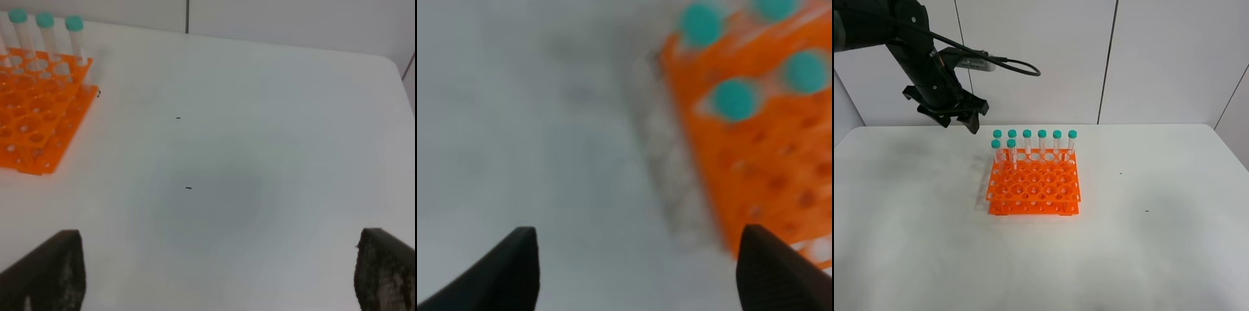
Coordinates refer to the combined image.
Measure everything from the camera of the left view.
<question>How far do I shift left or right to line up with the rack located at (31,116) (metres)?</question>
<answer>left 0.198</answer>
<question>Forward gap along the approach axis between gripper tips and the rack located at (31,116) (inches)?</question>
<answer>14.0</answer>
